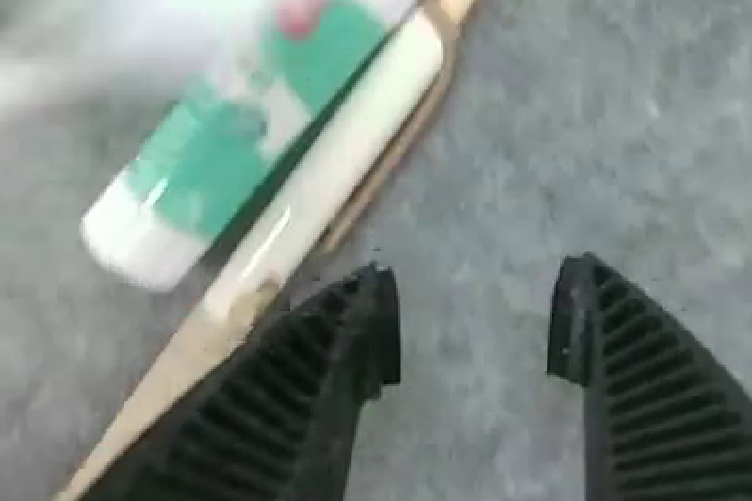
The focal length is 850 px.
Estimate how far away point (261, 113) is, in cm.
14.6
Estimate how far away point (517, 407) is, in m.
0.166
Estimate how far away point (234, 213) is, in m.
0.152
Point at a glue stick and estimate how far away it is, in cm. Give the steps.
Position in the image: (234, 125)
Endpoints: (243, 51), (320, 115)
Size in the image = √((320 - 243)² + (115 - 51)²) = 100 px
True size ≈ 1.7 cm
Distance from the camera = focal length × true size / size in the image = 850 × 1.7 / 100 = 14.4 cm
